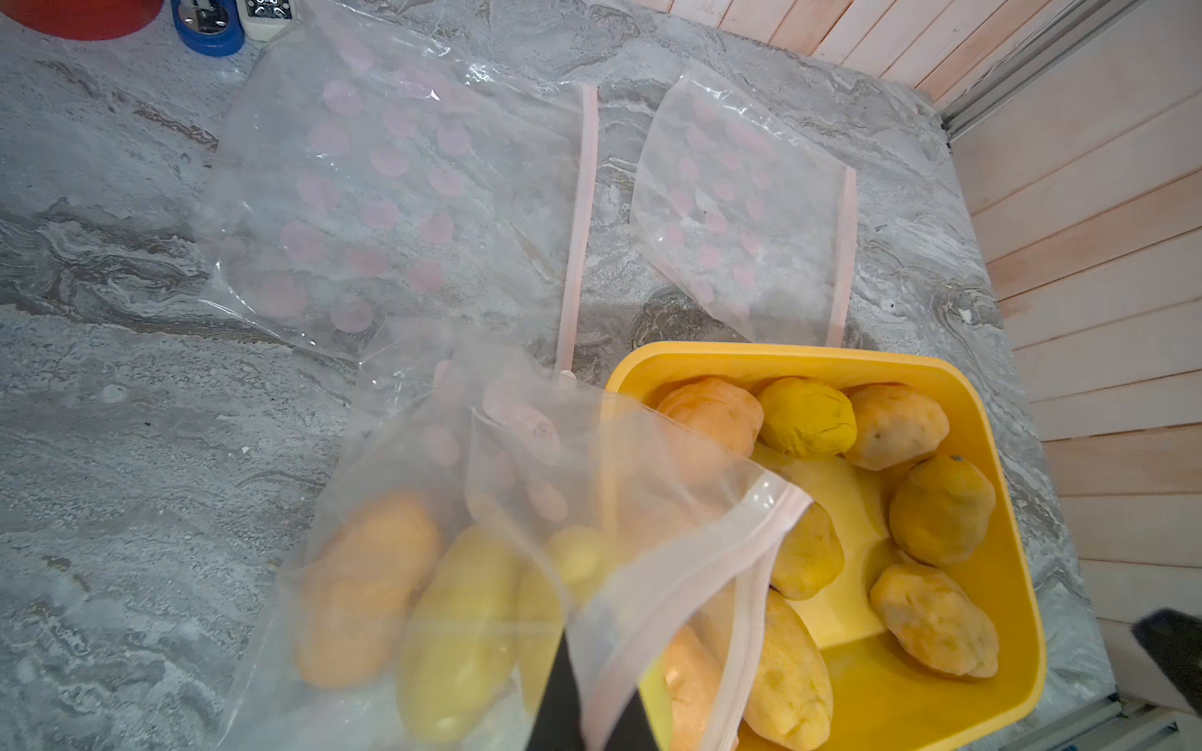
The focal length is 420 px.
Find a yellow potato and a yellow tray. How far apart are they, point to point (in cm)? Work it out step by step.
Yellow potato: pixel (941, 627), depth: about 30.4 cm
Yellow tray: pixel (899, 708), depth: about 28.8 cm
Offset across the image: about 6.0 cm
Depth offset = 30.4 - 28.8 = 1.6 cm
Total distance = sqrt(offset across the image^2 + depth offset^2) = sqrt(6.0^2 + 1.6^2) = 6.2 cm
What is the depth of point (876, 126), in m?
0.514
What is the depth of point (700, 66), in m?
0.414
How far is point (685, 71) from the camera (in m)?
0.425
